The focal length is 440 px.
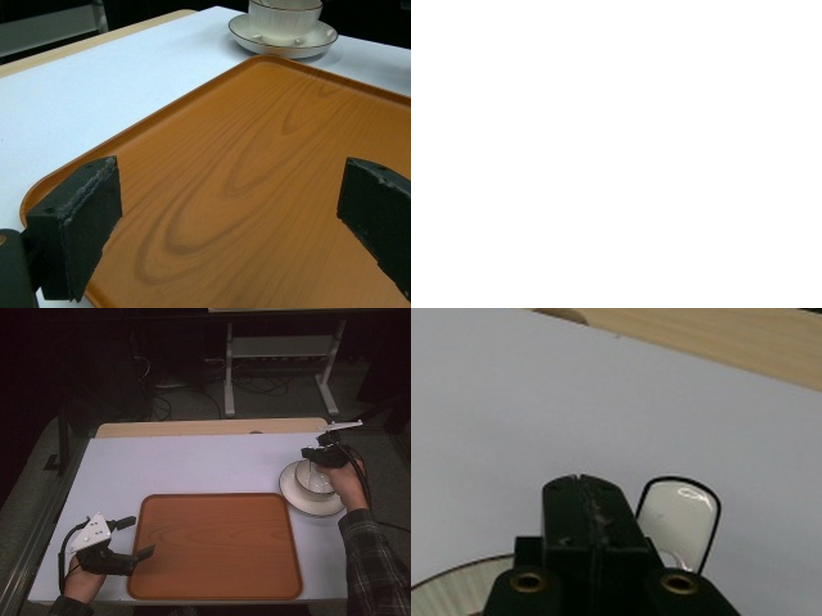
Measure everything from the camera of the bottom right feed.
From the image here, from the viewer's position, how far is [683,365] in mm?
258

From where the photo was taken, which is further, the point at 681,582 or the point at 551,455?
the point at 551,455

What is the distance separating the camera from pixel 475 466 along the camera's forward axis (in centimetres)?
20.7

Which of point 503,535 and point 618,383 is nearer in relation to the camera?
point 503,535

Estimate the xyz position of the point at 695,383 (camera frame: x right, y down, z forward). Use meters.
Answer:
(0.041, -0.042, 0.251)

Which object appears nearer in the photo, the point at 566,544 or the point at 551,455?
the point at 566,544

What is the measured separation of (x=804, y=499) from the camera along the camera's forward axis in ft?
0.704

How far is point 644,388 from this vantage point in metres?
0.245

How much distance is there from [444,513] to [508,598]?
13.9 cm

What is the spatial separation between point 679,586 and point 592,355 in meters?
0.200

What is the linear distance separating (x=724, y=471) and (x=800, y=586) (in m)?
0.059

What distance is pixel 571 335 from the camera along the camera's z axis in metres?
0.265

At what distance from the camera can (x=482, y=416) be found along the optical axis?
0.225 metres

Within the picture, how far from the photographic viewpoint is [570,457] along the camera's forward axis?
216 mm

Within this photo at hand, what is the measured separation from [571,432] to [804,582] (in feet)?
0.397

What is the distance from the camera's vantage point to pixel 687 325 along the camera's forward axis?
31.0 centimetres

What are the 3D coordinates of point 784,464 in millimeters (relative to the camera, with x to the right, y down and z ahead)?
(77, 2, 225)

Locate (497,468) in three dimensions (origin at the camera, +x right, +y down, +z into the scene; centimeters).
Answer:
(-5.8, 0.3, 20.7)

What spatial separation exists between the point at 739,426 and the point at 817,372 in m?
0.092

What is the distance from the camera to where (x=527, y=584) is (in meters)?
0.073

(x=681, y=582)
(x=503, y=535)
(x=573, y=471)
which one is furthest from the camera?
(x=573, y=471)

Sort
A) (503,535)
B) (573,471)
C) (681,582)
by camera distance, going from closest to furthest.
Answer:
(681,582), (503,535), (573,471)
